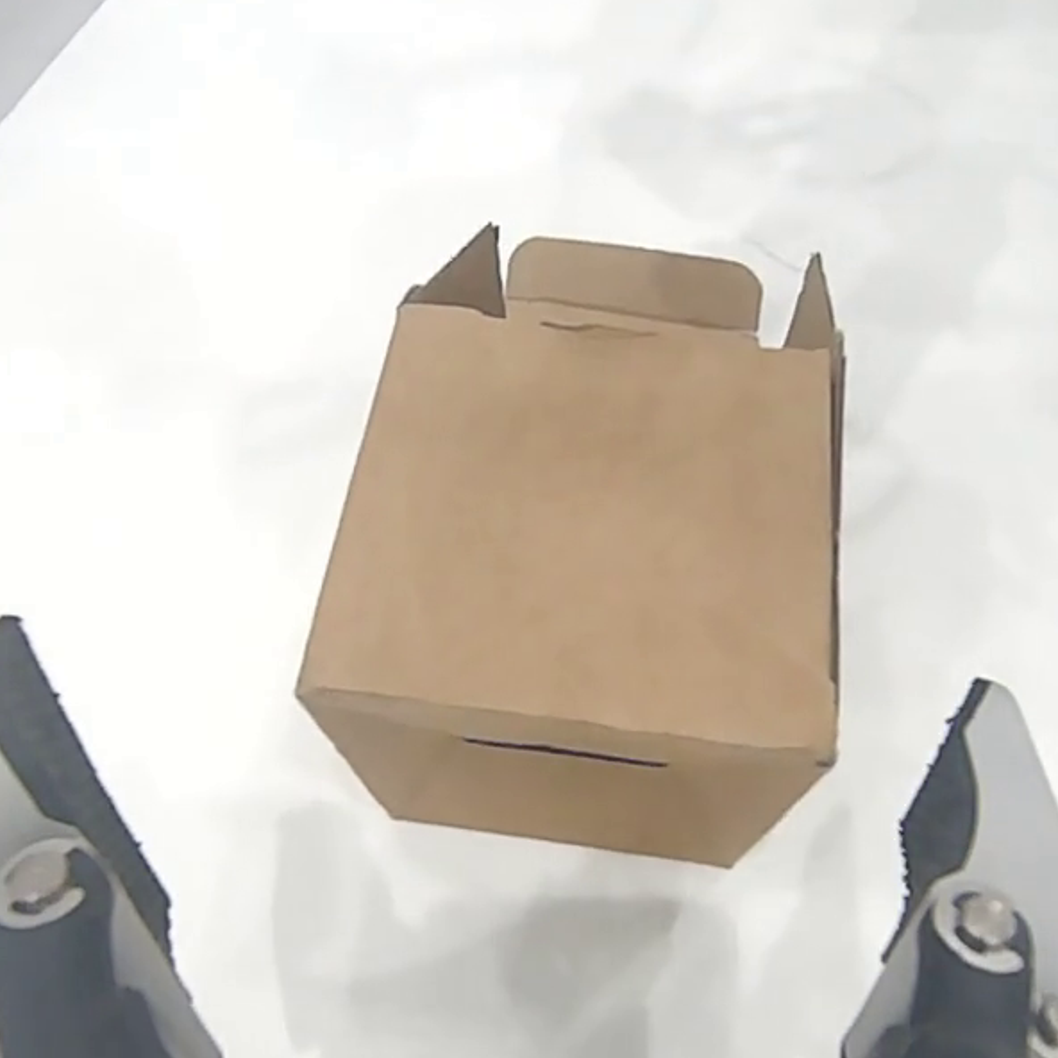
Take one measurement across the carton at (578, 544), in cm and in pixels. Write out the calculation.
True span: about 7.3 cm
Edge pixels: (340, 520), (836, 570)
Span in the image = sqrt((836 - 340)^2 + (570 - 520)^2) = 499 px
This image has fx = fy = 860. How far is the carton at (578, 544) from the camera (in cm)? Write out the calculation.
Distance from the camera = focal length * true span / span in the image = 860 * 7.3 / 499 = 12.6 cm
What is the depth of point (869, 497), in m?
0.235
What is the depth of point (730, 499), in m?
0.128
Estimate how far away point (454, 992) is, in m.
0.183
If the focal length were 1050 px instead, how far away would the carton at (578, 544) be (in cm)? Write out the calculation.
Distance from the camera = focal length * true span / span in the image = 1050 * 7.3 / 499 = 15.4 cm
